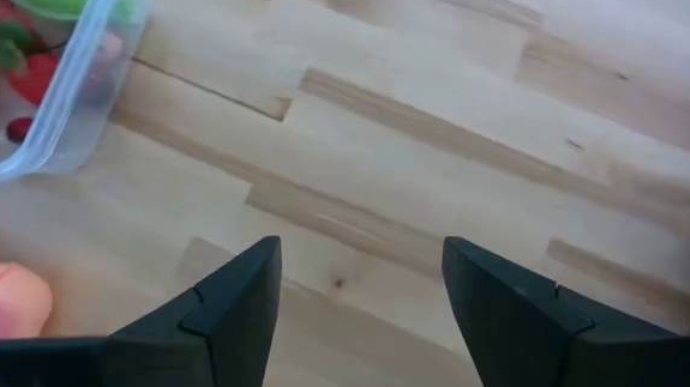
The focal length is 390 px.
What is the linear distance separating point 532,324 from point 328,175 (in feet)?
0.614

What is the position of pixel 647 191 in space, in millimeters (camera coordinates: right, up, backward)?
(194, 2, -253)

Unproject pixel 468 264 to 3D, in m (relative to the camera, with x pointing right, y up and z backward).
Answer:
(0.028, -0.016, -0.091)

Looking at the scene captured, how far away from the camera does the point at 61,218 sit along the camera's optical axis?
238mm

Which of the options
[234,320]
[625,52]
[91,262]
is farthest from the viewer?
[625,52]

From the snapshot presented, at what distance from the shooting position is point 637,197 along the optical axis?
25.2cm

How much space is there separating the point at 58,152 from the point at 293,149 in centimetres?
14.9

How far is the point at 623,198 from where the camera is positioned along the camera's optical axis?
0.826 feet

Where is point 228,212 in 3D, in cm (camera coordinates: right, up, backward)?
(-7.3, -1.2, -24.3)

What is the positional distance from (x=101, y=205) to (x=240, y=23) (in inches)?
5.93

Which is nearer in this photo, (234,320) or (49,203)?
(234,320)

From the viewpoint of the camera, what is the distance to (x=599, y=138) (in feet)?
0.846

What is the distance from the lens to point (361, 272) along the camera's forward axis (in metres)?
0.240

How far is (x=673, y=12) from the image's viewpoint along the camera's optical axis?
0.902ft

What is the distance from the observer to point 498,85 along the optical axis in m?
0.262

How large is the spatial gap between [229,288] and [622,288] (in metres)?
0.259

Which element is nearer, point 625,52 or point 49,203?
point 49,203

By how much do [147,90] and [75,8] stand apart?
60 mm

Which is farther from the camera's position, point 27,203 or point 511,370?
point 27,203

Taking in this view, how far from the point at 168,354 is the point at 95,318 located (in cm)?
23.3

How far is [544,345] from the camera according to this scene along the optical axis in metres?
0.067

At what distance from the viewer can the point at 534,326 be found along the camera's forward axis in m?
0.070

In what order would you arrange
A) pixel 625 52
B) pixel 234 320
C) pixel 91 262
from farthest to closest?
pixel 625 52 > pixel 91 262 > pixel 234 320
